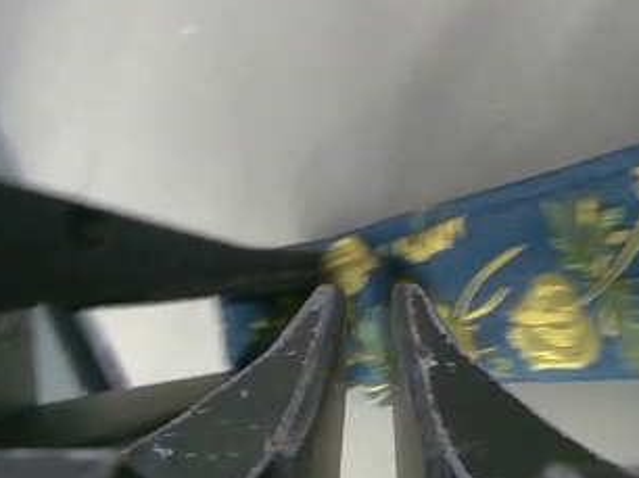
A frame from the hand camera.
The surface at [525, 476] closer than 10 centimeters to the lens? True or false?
true
